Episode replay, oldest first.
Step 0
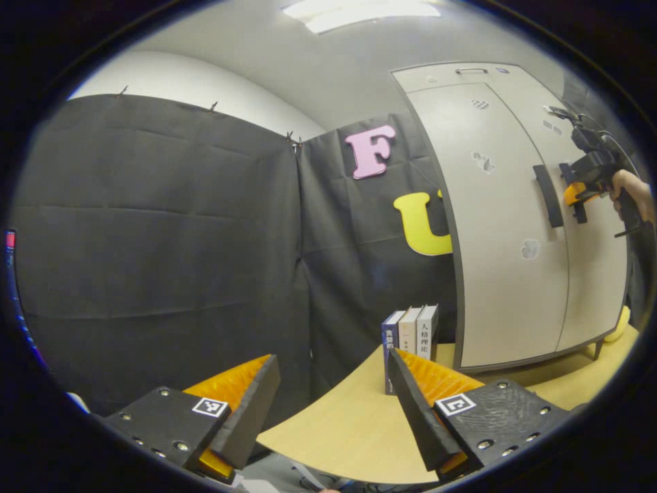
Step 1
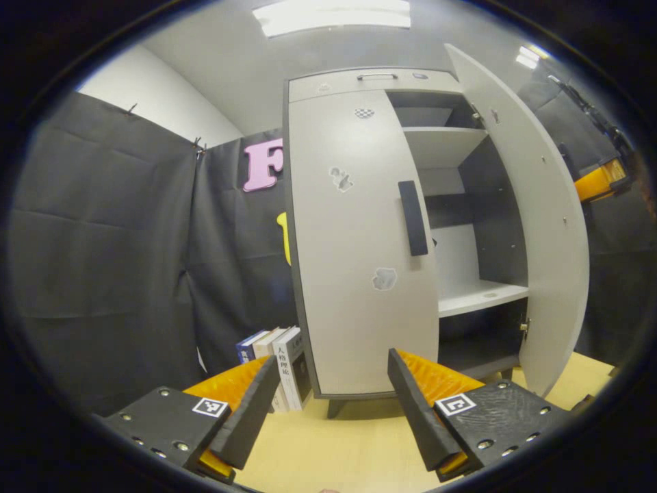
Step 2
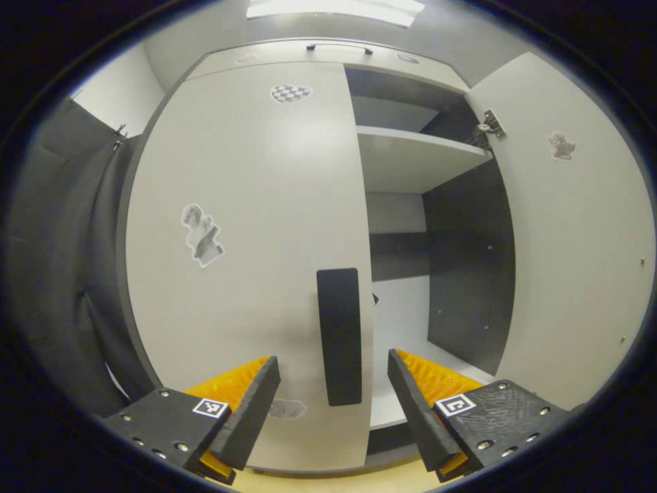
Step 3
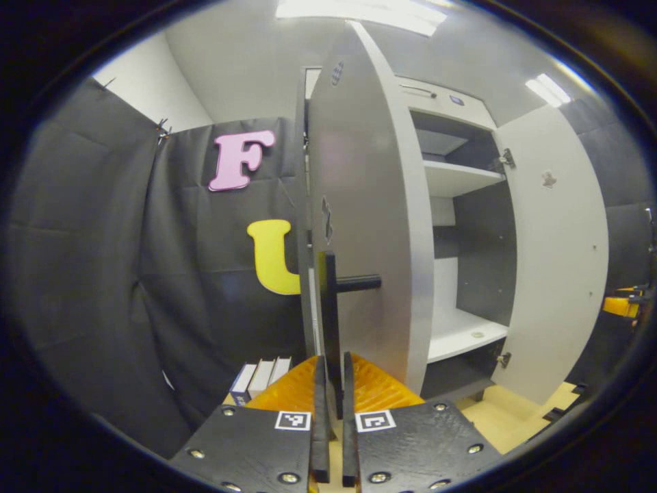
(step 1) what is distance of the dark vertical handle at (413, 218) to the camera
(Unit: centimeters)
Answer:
34.5 centimetres
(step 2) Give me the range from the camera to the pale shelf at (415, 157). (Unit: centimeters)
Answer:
29.9 centimetres
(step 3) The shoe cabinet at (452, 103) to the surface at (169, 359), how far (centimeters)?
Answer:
123.7 centimetres
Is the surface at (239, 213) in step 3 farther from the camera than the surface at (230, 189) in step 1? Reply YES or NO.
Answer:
NO
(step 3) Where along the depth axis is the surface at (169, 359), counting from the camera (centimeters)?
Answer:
61.5 centimetres
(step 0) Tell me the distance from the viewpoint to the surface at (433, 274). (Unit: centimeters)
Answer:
90.0 centimetres
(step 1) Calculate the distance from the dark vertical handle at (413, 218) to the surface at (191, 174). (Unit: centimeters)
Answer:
121.4 centimetres
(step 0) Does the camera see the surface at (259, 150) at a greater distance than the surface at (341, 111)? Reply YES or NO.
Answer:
NO
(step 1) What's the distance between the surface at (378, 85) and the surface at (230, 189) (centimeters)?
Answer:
89.8 centimetres
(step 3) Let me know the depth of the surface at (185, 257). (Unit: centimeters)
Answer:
66.4 centimetres
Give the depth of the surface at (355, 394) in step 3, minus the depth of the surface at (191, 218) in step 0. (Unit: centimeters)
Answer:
-58.9 centimetres
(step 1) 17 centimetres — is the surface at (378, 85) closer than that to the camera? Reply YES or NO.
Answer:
NO
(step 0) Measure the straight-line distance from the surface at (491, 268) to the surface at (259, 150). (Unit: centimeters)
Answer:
113.1 centimetres
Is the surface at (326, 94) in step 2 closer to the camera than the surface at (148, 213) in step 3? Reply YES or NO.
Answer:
YES
